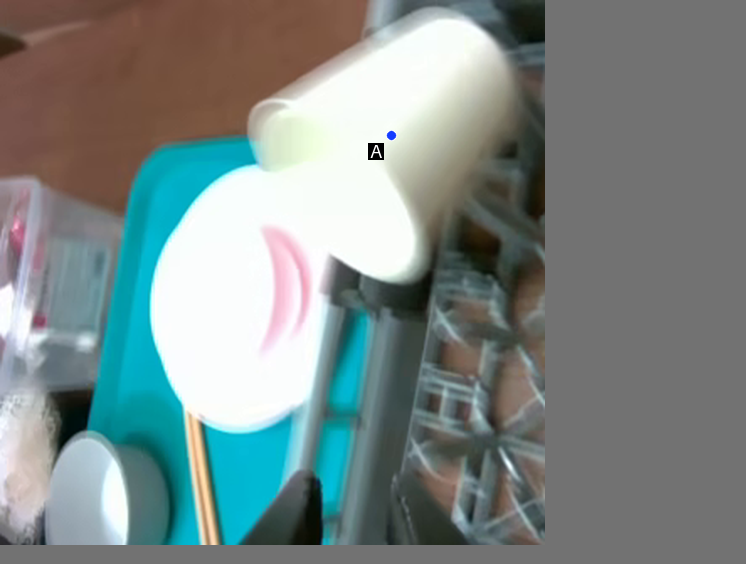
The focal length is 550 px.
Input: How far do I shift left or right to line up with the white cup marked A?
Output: Right 1.2 cm.
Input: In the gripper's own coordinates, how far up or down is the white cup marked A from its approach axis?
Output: Up 4.6 cm.
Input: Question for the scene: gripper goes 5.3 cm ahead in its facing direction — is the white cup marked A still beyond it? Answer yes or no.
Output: Yes.
